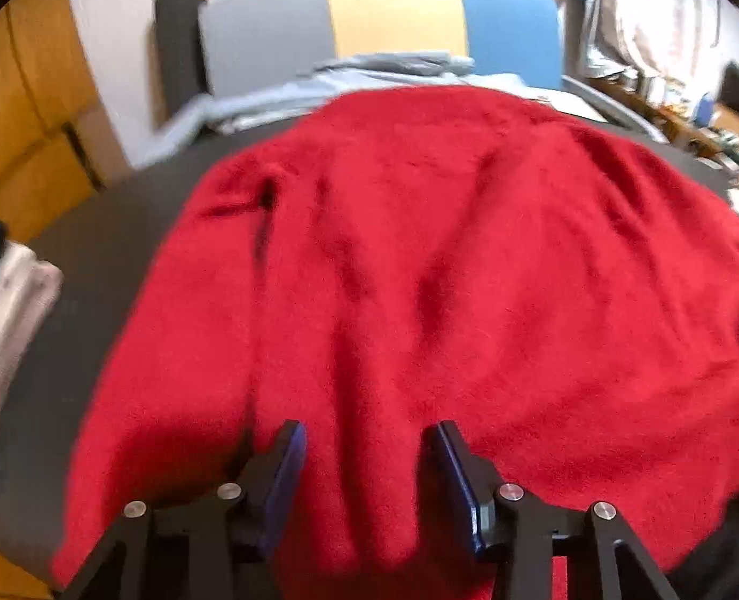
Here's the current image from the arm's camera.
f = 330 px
If I'm looking through this camera, how far away is the light blue garment at (368,71) (meters)? Digits only.

0.689

If I'm looking through this camera, how far away is the red sweater at (422,286) (meters)? Digits only.

0.159

If I'm looking through this camera, how far away is the spot at pixel (125,313) (meters)? Digits only.

0.200

If I'm looking through this camera, how far away is the spot at pixel (492,274) (meters)? Digits only.

0.156

